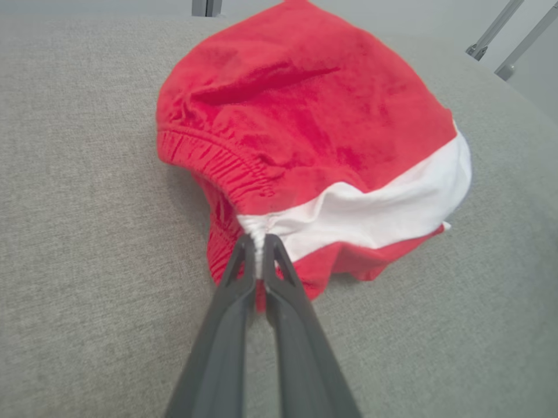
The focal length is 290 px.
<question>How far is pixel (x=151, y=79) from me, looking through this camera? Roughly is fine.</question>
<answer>22 cm</answer>
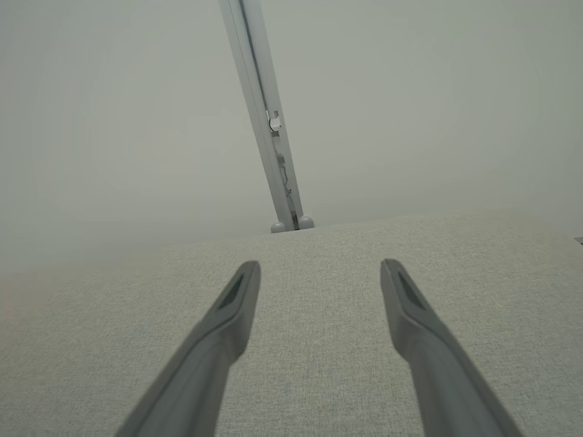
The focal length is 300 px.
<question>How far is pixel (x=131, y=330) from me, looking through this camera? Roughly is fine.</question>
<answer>32 cm</answer>
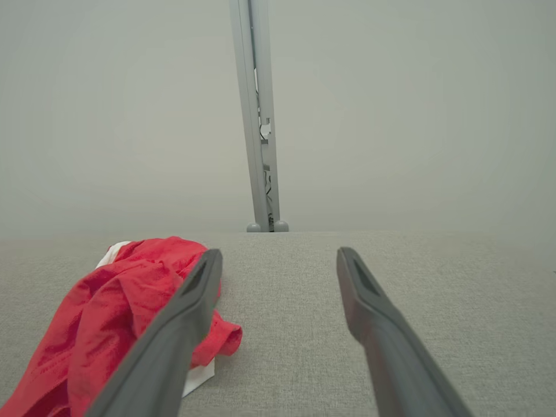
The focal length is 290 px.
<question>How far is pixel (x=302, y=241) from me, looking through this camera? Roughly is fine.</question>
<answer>43 cm</answer>
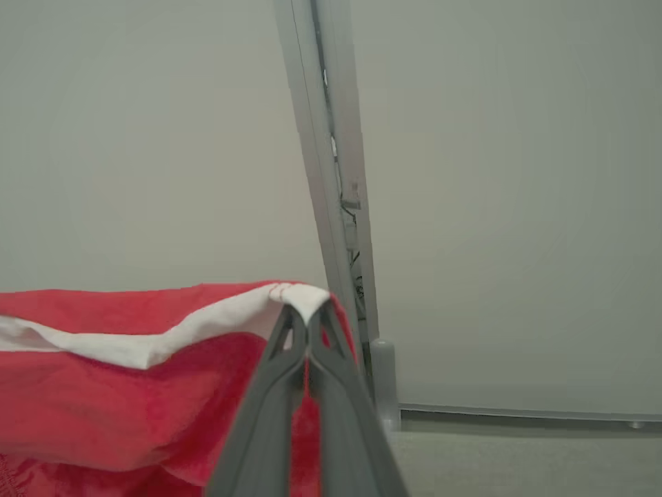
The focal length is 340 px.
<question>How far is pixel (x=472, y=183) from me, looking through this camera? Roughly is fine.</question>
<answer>42 cm</answer>
